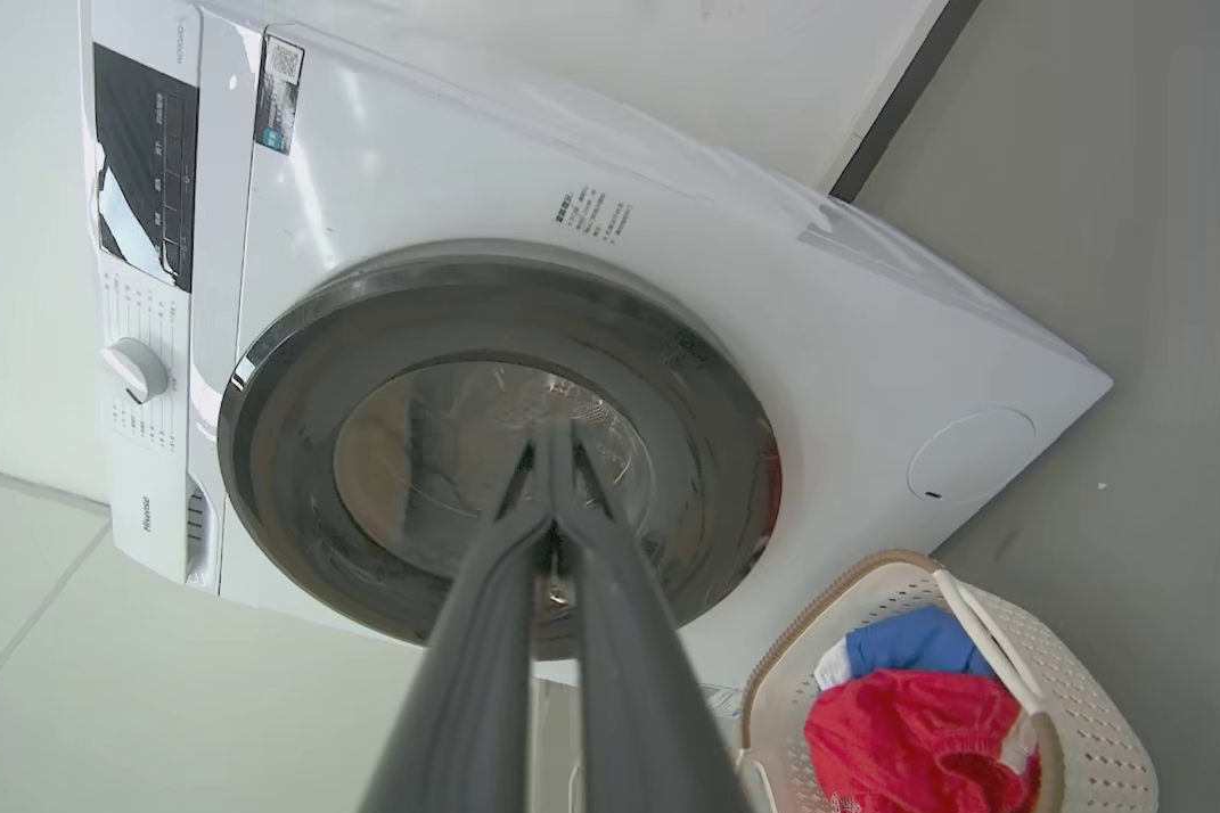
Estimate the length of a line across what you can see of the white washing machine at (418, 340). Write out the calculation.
Real size ≈ 80.9 cm
Opposite edges: (98, 253), (990, 497)
Size in pixels = √((990 − 98)² + (497 − 253)²) = 925 px
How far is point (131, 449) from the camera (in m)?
0.539
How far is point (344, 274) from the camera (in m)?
0.410
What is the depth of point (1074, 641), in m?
0.451
